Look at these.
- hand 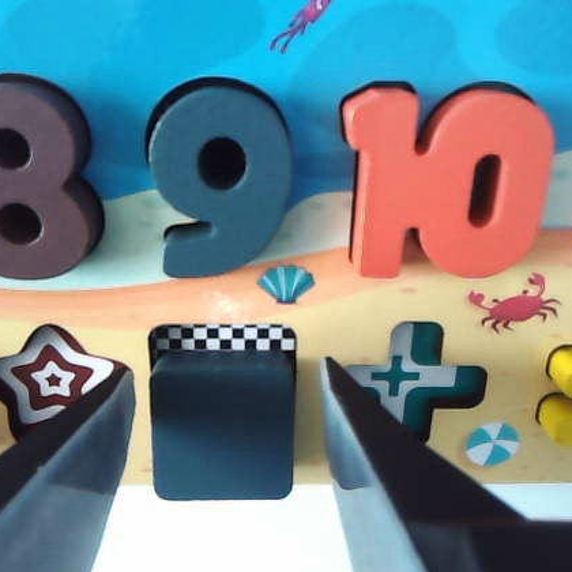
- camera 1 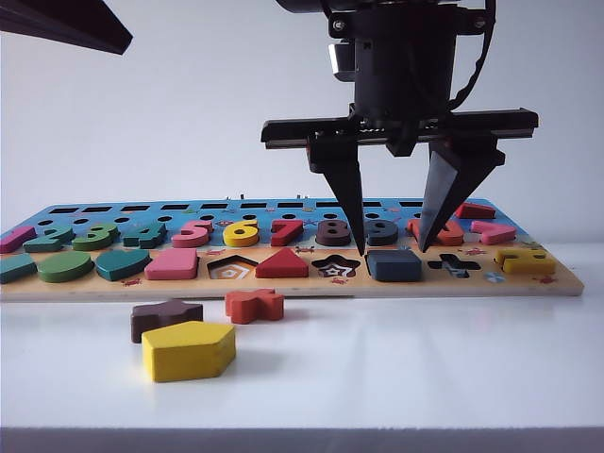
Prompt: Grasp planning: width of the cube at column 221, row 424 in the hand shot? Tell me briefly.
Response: Probably around 3.2 cm.

